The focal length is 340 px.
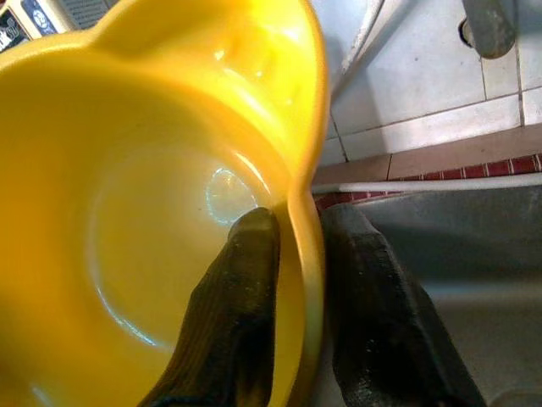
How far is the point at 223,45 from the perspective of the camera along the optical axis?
3.59 inches

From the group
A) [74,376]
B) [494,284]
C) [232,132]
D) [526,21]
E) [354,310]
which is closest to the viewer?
[354,310]

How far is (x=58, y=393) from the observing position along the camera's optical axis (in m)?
0.124

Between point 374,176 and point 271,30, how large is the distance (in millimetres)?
323

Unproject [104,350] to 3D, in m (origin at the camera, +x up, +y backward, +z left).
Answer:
(-0.058, -0.129, 0.063)

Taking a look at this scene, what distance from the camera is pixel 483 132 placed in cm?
36.0

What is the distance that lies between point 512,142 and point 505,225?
8.4 cm

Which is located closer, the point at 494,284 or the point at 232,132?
the point at 232,132

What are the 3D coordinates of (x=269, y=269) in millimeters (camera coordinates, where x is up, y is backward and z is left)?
(-14, -65, 0)

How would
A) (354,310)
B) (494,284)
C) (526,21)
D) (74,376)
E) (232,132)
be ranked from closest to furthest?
(354,310)
(232,132)
(74,376)
(526,21)
(494,284)

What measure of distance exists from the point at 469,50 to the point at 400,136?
4.20 inches

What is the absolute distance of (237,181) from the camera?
0.114m

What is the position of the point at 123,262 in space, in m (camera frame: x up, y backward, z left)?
(-0.025, -0.130, 0.056)

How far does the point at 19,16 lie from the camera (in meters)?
0.269

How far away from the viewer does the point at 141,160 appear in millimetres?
121

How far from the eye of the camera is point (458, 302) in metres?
0.368

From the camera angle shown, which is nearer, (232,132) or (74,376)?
(232,132)

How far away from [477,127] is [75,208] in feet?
1.257

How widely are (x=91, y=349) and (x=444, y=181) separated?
0.314 meters

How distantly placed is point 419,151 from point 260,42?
0.349 metres

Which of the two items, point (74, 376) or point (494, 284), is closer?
point (74, 376)

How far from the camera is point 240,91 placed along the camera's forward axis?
0.094m

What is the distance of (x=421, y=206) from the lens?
33.7cm
